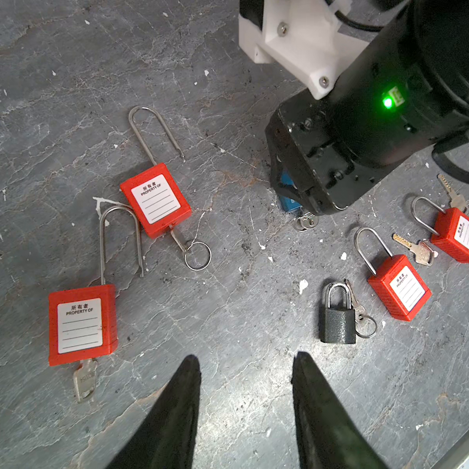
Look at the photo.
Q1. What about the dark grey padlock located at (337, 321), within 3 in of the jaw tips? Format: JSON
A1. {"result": false}

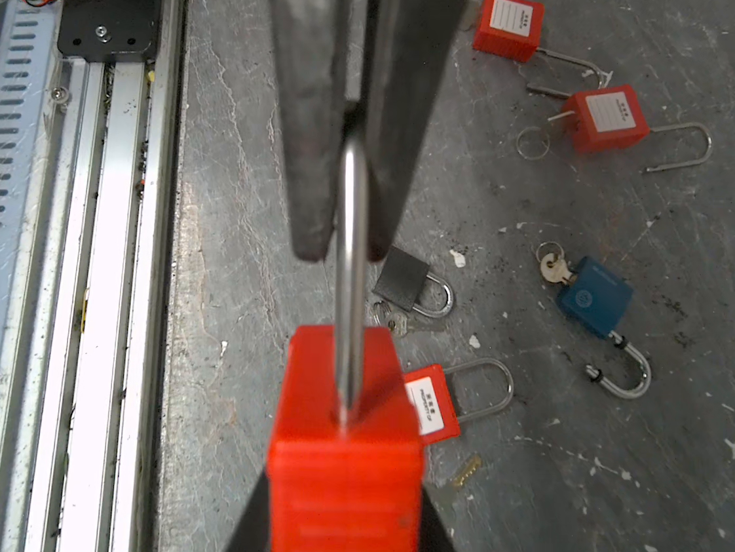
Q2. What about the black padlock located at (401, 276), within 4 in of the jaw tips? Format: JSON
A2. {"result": false}

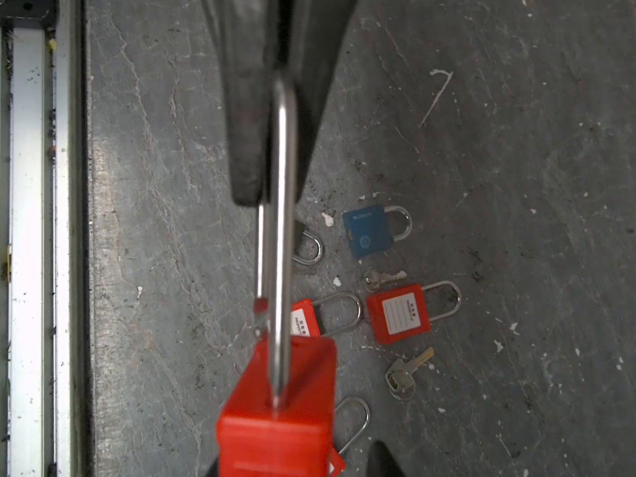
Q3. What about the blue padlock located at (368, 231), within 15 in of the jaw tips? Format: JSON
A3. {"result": true}

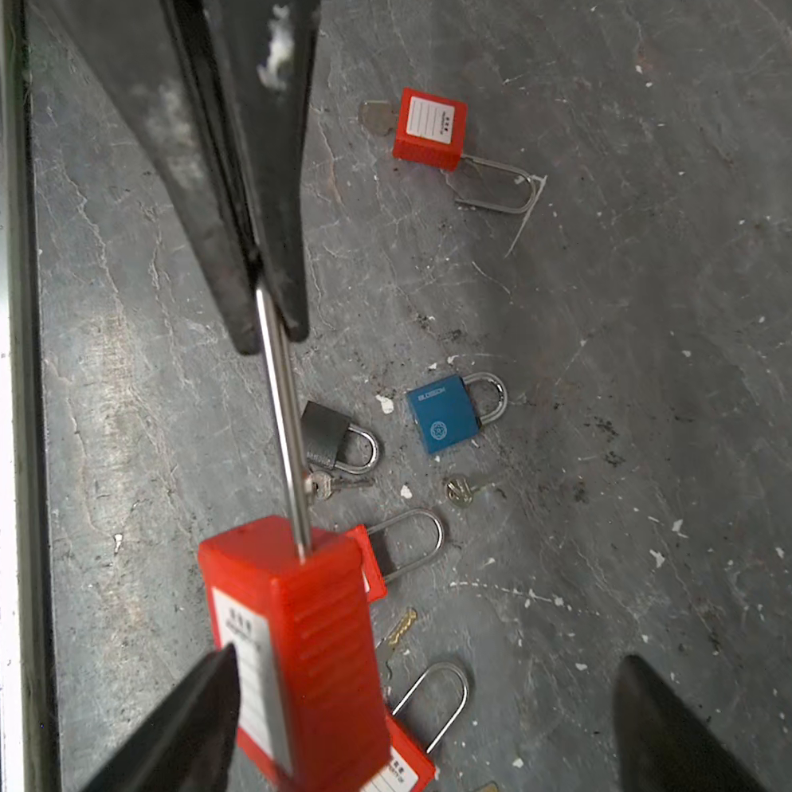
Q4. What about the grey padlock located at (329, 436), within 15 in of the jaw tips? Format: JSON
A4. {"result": true}

